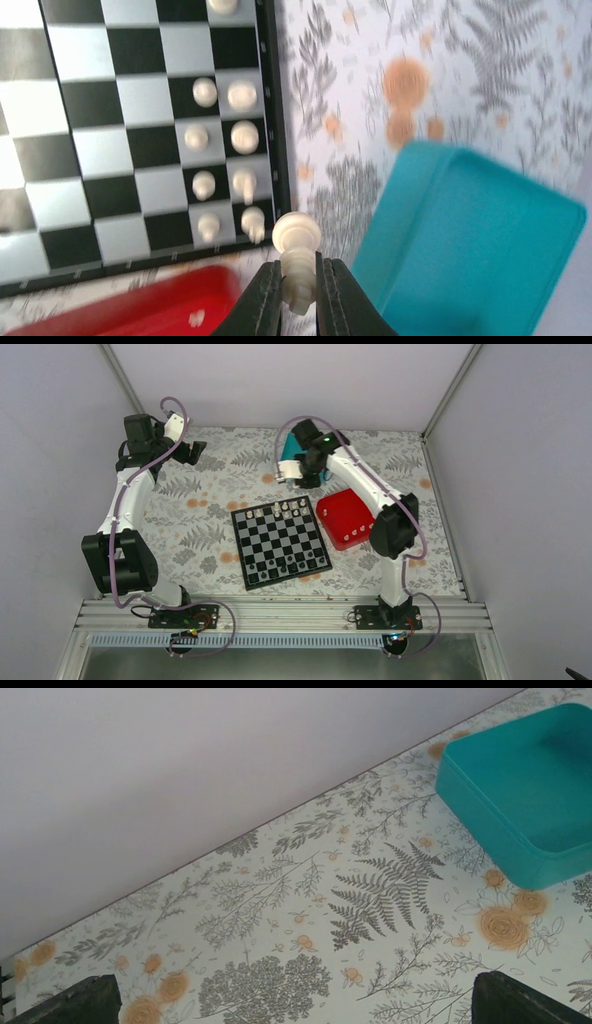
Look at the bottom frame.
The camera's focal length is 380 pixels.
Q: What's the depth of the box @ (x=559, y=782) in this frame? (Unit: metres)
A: 0.458 metres
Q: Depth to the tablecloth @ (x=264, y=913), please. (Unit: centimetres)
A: 41.3 centimetres
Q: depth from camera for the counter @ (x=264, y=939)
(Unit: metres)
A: 0.395 metres
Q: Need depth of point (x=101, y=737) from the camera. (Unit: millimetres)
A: 333 millimetres
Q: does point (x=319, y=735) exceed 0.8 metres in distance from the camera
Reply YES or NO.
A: NO
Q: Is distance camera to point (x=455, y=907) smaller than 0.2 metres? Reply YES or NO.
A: NO
